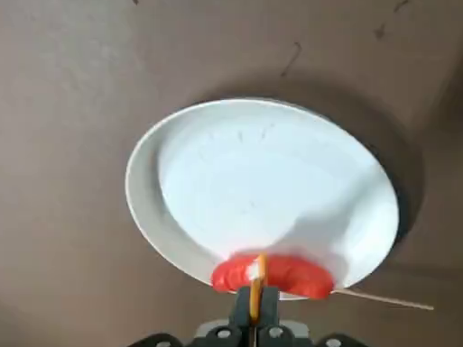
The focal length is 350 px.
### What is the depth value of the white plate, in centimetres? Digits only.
23.3

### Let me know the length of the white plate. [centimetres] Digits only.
18.0

